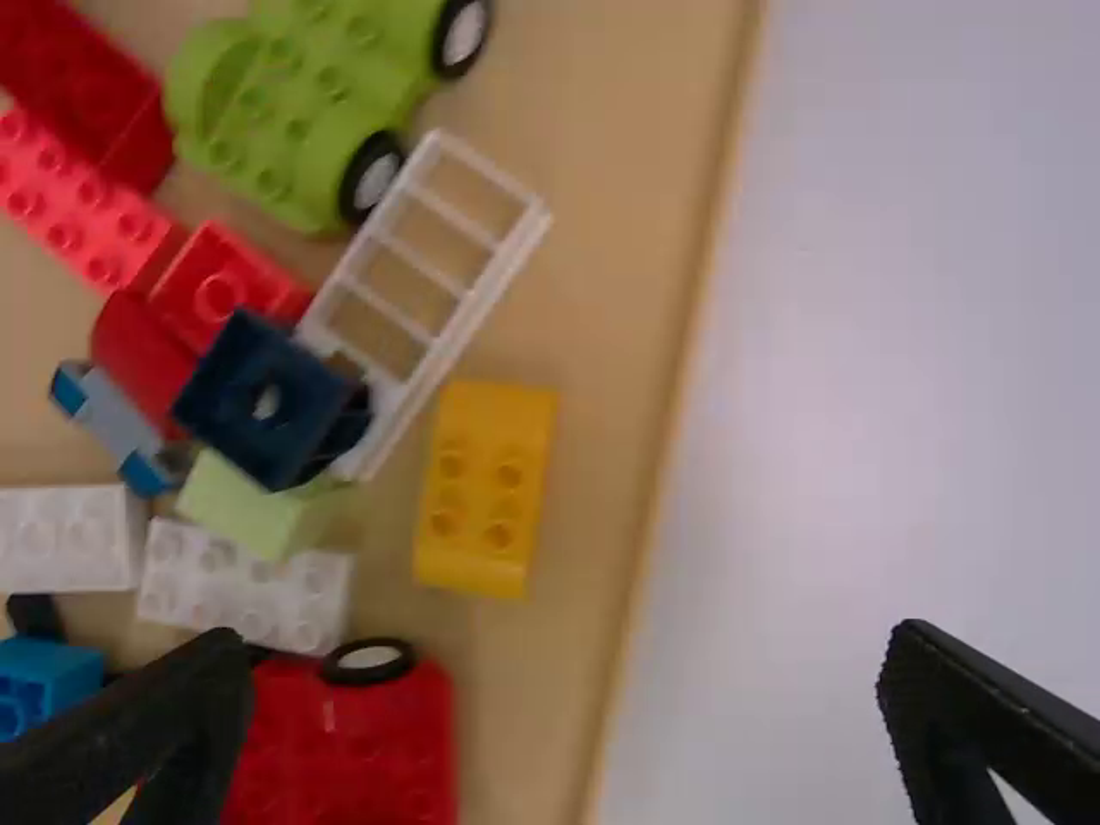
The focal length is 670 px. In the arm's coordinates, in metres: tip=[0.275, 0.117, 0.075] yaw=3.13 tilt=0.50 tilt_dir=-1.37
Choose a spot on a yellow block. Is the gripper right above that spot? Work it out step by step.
Yellow block: pixel (488, 492)
Going straight down, the gripper lands at: (609, 545)
Offset right in the picture ≈ -0.032 m
Offset up in the picture ≈ 0.018 m
Picture right, in the arm's axes = (cos(yaw), sin(yaw)) = (cos(3.13), sin(3.13)) = (-1.000, 0.012)
Picture up, in the arm's axes = (-sin(yaw), cos(yaw)) = (-0.012, -1.000)
Move = offset right * picture right + offset up * picture up = -0.032 * (-1.000, 0.012) + 0.018 * (-0.012, -1.000) = (0.032, -0.018) m
Target = tip + move = (0.275, 0.117) + (0.032, -0.018) = (0.307, 0.099) m
Distance to move = sqrt(0.032^2 + (-0.018)^2) = 0.037 m
Lined up (within 0.02 m)? 0.037 >= 0.02, so no
